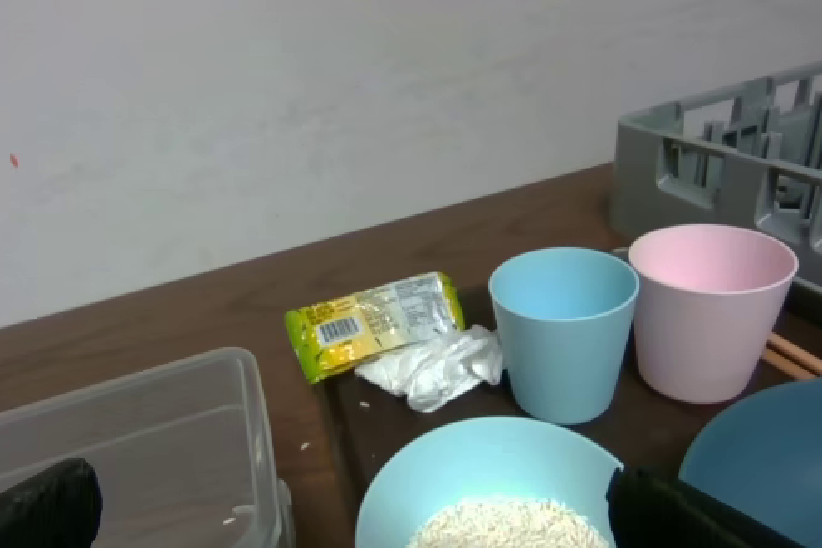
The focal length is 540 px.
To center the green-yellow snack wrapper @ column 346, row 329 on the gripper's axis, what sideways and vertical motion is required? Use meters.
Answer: The alignment correction needed for the green-yellow snack wrapper @ column 346, row 329 in the gripper's frame is 0.010 m to the left and 0.113 m down.
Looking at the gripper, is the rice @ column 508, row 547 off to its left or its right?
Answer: From the hand's current position, the rice @ column 508, row 547 is to the right.
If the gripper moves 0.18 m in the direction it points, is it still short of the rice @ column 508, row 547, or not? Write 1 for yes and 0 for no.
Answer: 0
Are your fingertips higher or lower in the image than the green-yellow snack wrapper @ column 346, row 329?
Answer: The fingertips are lower in the image.
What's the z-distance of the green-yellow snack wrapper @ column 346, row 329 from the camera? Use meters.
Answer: From the lens, the green-yellow snack wrapper @ column 346, row 329 is about 0.379 m away.
